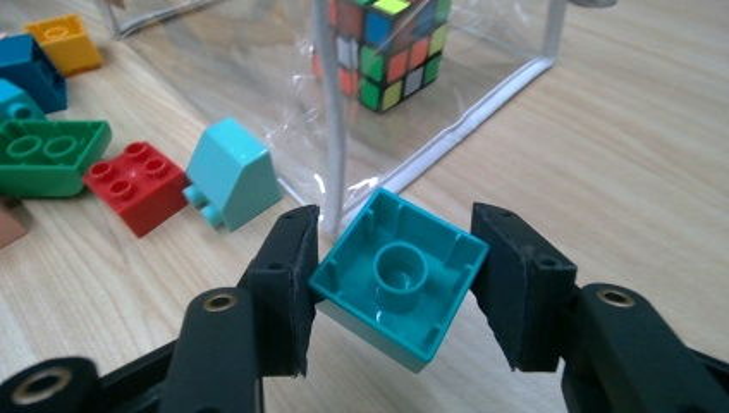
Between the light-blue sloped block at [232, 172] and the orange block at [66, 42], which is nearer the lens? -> the light-blue sloped block
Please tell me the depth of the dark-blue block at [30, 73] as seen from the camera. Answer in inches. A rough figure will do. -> 8 in
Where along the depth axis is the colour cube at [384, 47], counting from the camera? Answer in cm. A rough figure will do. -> 19 cm
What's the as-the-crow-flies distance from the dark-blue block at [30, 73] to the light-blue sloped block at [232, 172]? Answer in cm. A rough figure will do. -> 15 cm
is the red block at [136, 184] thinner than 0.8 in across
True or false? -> false
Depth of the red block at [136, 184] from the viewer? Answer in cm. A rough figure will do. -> 16 cm
